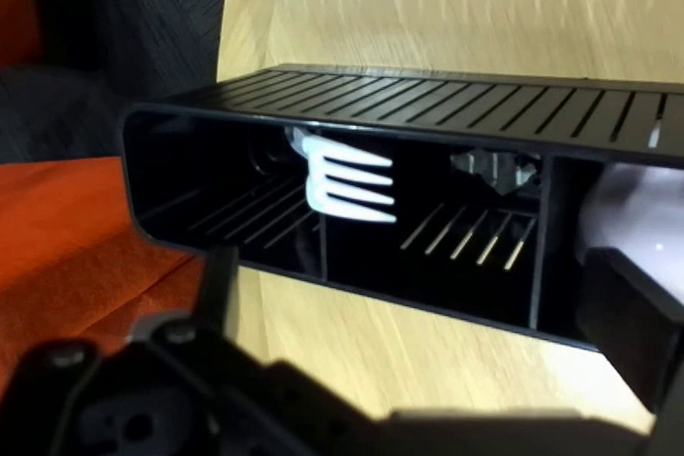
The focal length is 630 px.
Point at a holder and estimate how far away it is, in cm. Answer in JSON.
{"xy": [490, 113], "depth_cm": 20.2}
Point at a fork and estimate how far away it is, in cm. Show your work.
Pixel: (326, 179)
Endpoints: (326, 214), (350, 145)
Span in the image = √((350 - 326)² + (214 - 145)²) = 73 px
Actual span ≈ 2.3 cm
Depth = focal length · actual span / span in the image = 630 · 2.3 / 73 = 19.8 cm
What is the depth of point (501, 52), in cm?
27.0
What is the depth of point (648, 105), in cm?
20.6
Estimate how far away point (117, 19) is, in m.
1.135
